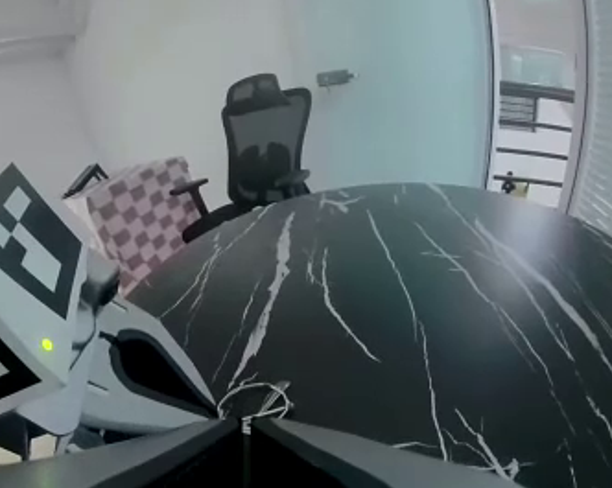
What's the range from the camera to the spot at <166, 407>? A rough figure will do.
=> ~13 cm.
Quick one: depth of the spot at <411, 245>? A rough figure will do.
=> ~39 cm.
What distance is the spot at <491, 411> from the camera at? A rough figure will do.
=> ~17 cm.
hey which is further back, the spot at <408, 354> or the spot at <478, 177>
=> The spot at <478, 177>.
